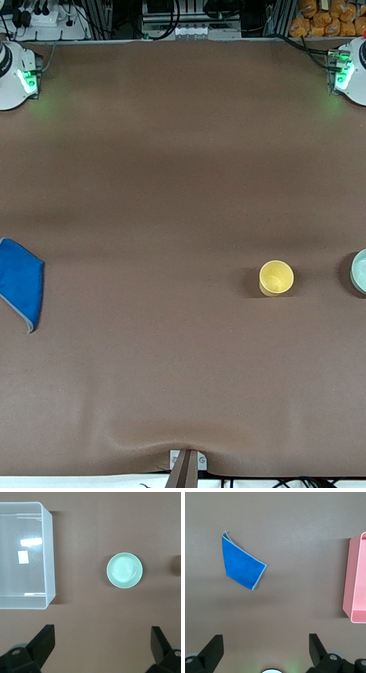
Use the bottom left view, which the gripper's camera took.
the bowl at (125, 569) forward separation from fingertips along the gripper's axis (meters): 0.43
lateral and vertical end effector move to the bowl at (125, 569) (meters; positive means left and down): -0.05, -0.04
